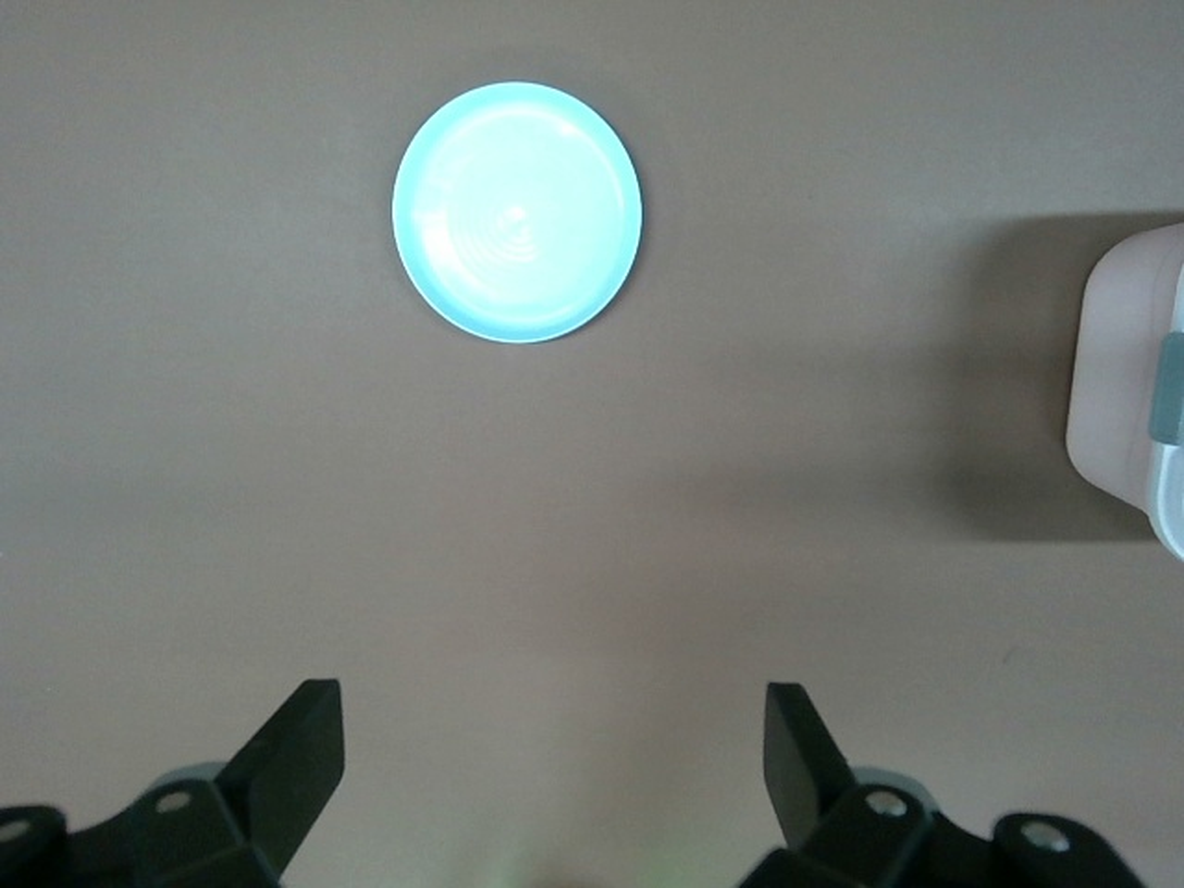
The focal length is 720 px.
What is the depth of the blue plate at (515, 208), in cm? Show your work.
Real size ≈ 18.4 cm
Edges: (517, 84), (517, 341)
Apparent size = 341 − 84 = 257 px
Distance = focal length × real size ÷ apparent size = 720 × 18.4 ÷ 257 = 51.5 cm
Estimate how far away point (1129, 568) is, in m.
0.590
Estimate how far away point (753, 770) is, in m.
0.642
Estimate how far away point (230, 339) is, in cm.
57.4
